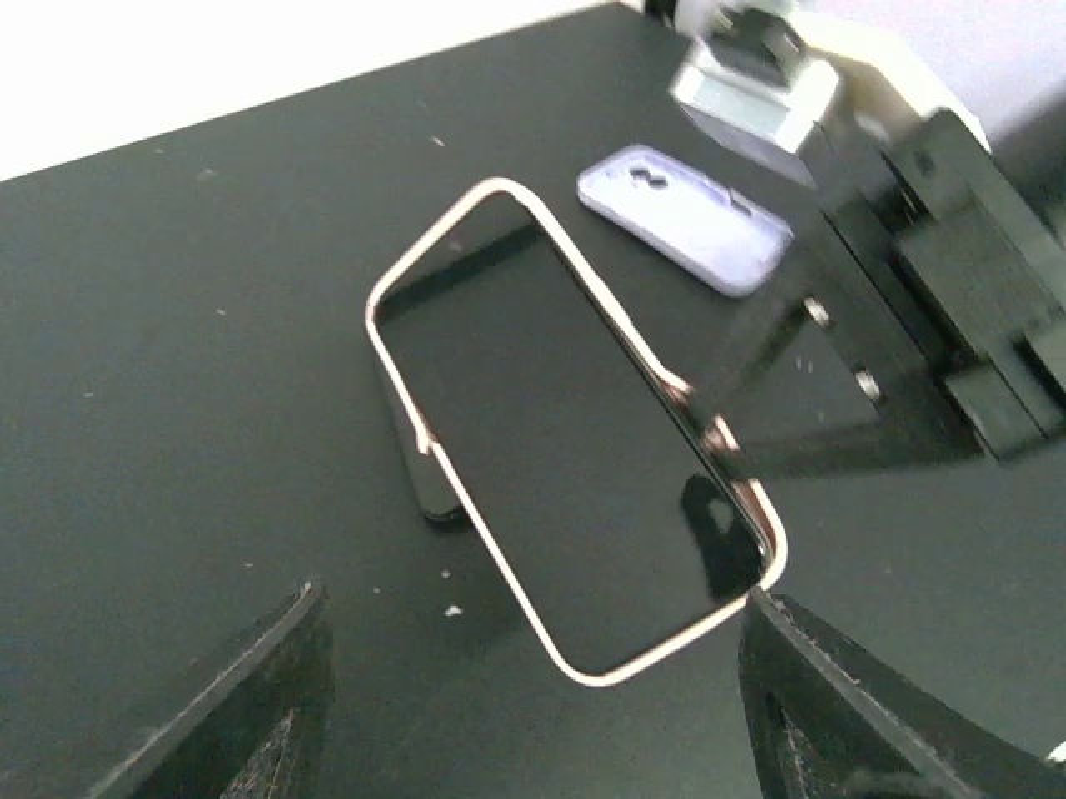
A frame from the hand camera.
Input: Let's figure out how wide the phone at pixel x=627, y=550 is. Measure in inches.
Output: ~2.9 in
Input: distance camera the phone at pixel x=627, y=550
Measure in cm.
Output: ~19.1 cm
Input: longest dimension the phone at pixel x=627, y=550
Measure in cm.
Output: ~13.7 cm
